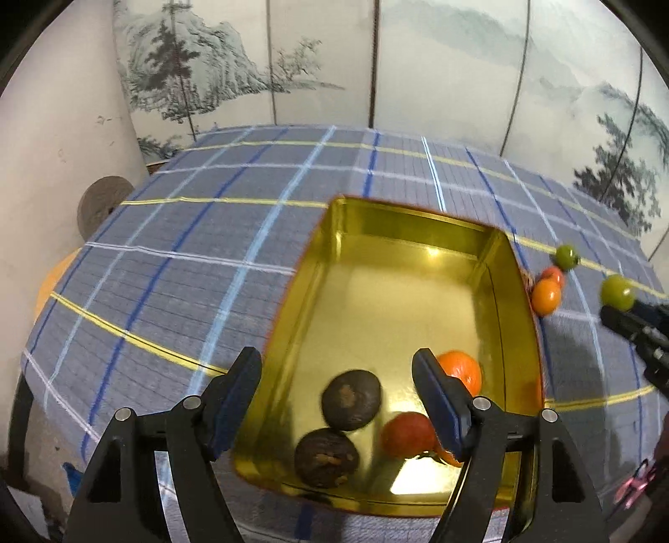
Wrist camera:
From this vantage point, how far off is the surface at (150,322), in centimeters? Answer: 20.0 centimetres
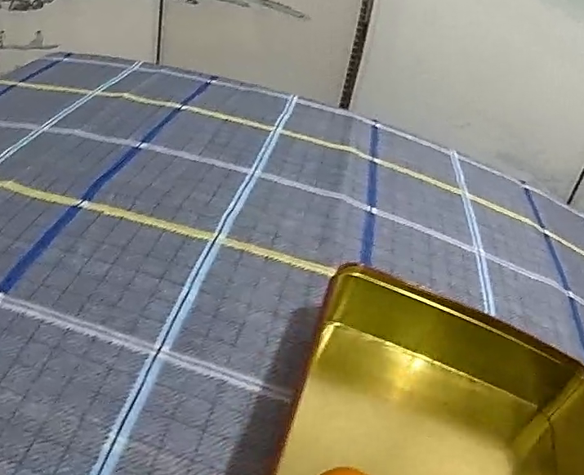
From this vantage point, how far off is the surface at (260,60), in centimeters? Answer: 101.0 centimetres
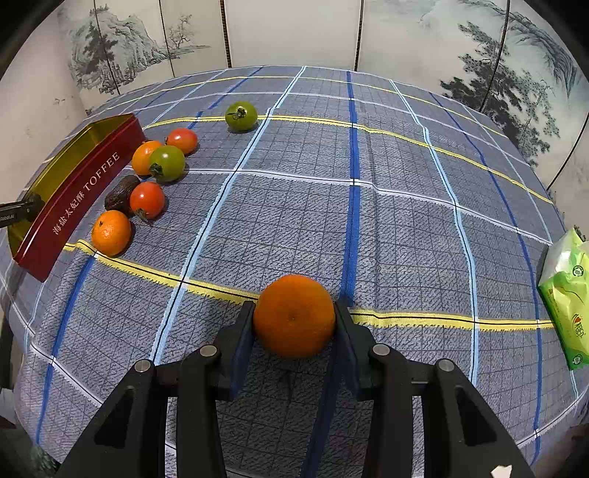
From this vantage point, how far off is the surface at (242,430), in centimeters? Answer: 9.1 centimetres
